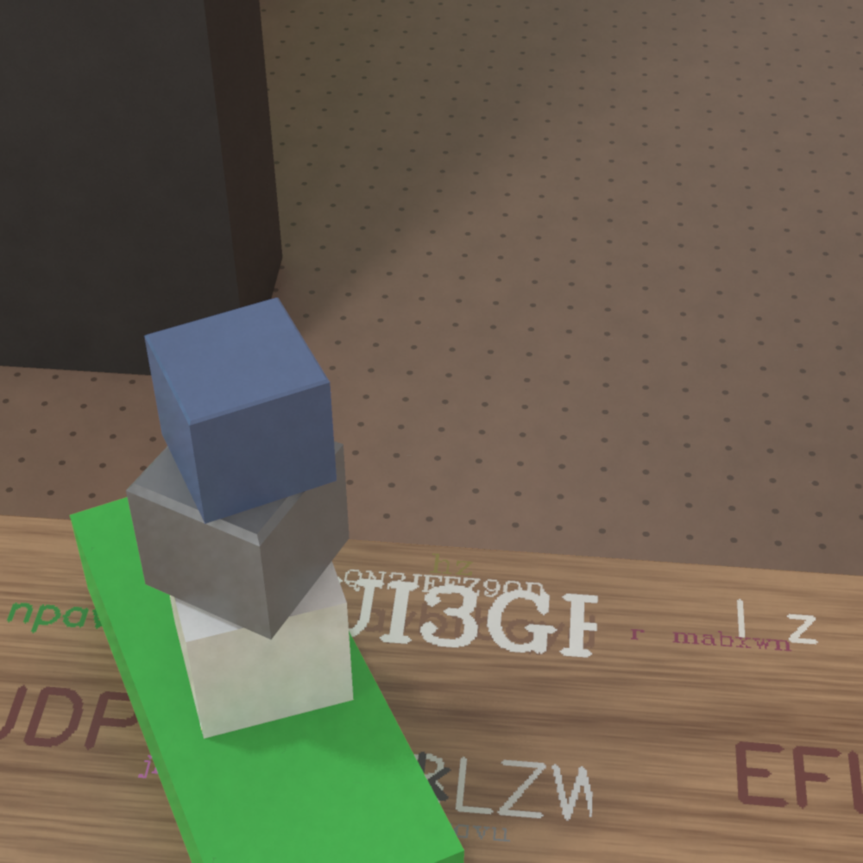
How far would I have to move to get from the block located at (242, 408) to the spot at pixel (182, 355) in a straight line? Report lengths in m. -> Around 0.019 meters, point to point.
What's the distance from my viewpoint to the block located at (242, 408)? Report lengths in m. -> 0.274 meters, roughly.
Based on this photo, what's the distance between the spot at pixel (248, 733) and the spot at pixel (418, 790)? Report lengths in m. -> Somewhere around 0.040 meters.
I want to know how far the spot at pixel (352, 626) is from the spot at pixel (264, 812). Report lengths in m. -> I'd say 0.078 meters.
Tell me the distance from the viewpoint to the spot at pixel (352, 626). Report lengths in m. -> 0.389 meters or so.
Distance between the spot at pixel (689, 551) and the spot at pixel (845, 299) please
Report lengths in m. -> Looks like 0.496 meters.
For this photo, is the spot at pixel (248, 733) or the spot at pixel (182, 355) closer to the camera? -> I'd say the spot at pixel (182, 355).
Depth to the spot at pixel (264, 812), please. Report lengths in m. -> 0.318 meters, roughly.
